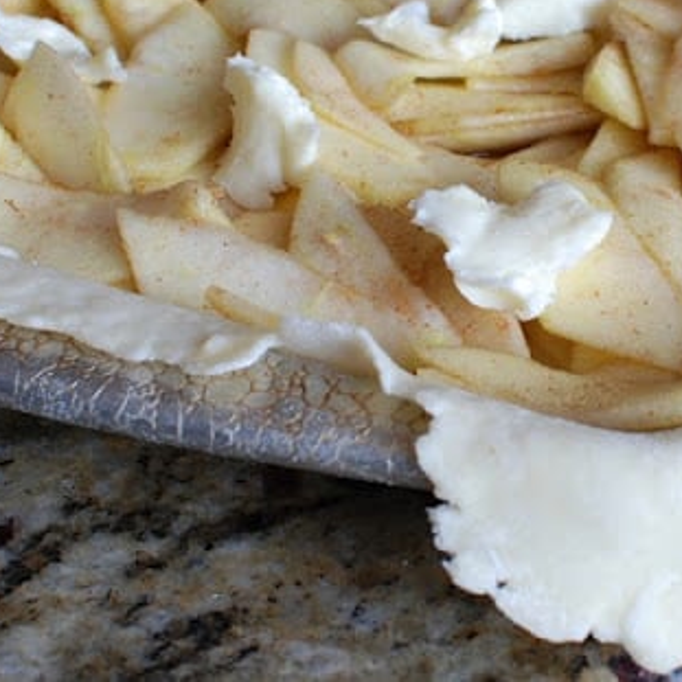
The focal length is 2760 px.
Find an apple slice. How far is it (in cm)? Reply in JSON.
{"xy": [588, 391], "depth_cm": 50.8}
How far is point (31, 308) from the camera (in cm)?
51.0
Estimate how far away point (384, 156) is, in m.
0.571
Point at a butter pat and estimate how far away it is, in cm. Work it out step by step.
Pixel: (512, 242)
Edge pixels: (415, 222), (599, 242)
Span in the image = √((599 - 415)² + (242 - 222)²) = 185 px
Actual span ≈ 3.6 cm
Distance = focal length × actual span / span in the image = 2760 × 3.6 / 185 = 53.7 cm
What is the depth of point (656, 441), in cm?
48.2
